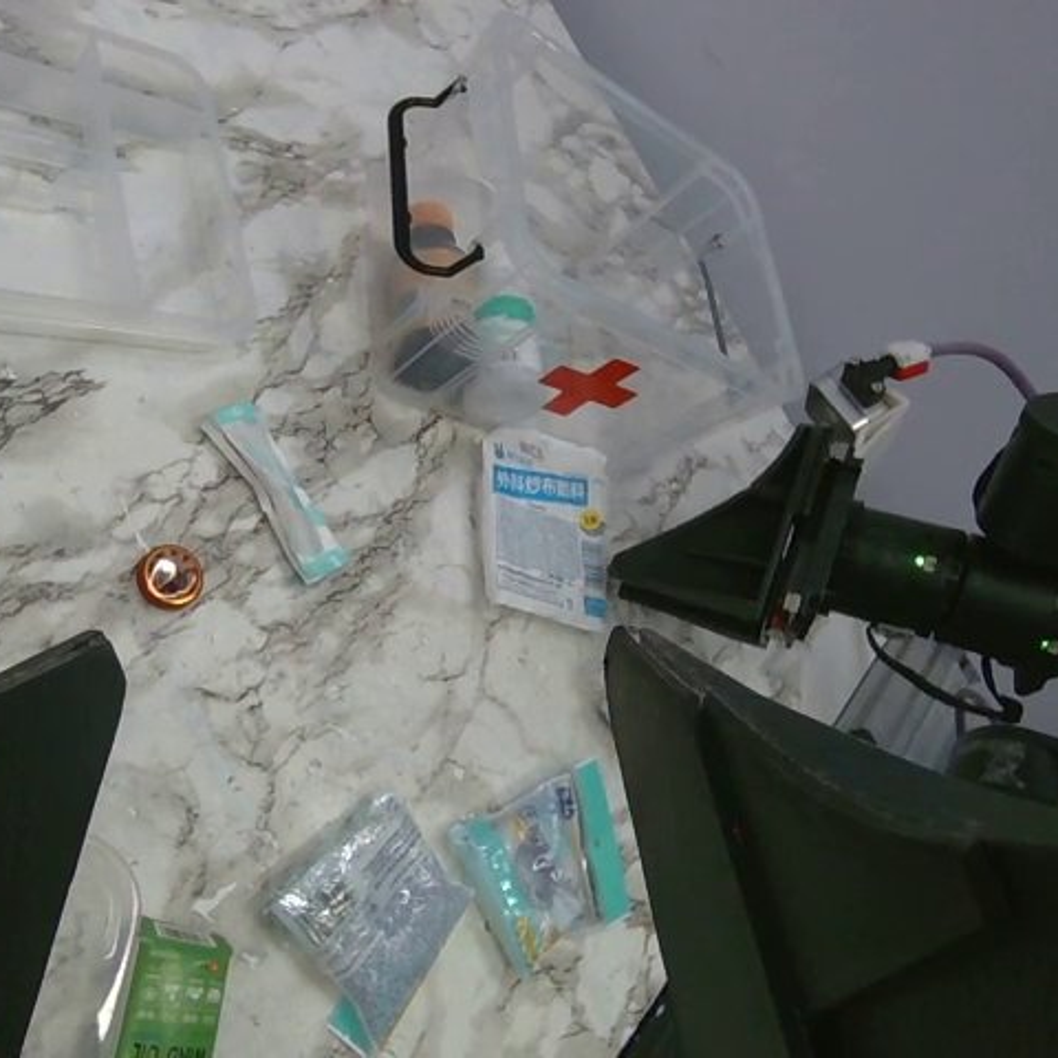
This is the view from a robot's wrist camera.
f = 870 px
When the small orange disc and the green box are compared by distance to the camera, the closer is the green box.
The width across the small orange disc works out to 0.03 m.
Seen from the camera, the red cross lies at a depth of 0.45 m.
